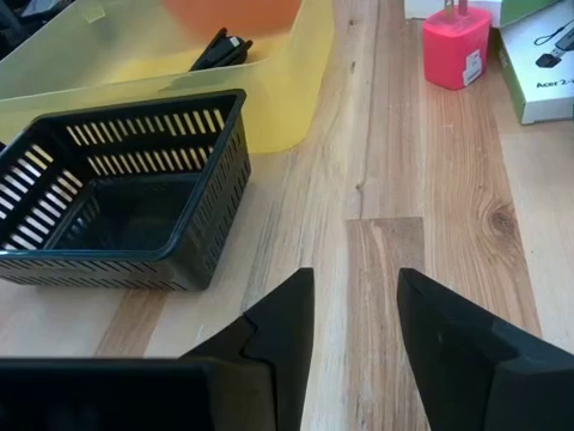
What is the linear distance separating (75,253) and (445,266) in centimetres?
16.1

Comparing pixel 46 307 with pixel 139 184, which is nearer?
pixel 46 307

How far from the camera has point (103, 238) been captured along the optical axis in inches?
9.92

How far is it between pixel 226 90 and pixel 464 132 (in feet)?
0.460

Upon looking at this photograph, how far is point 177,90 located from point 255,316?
0.618 feet

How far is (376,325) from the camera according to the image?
16.5 cm

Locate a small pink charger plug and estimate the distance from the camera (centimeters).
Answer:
(457, 44), 22.5 centimeters

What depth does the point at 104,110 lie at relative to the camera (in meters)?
0.247

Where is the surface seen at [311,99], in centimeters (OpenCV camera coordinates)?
(1.7, -8.0, 26.8)

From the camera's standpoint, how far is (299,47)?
0.768 ft

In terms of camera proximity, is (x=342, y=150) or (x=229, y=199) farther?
(x=342, y=150)

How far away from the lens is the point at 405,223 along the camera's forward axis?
0.194m

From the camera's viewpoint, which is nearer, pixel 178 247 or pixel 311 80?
pixel 178 247

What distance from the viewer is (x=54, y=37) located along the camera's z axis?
366 millimetres

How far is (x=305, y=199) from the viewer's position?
0.742ft

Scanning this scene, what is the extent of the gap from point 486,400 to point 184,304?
6.63 inches

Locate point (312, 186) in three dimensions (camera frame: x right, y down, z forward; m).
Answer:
(0.016, -0.017, 0.231)

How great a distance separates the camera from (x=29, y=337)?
220 millimetres
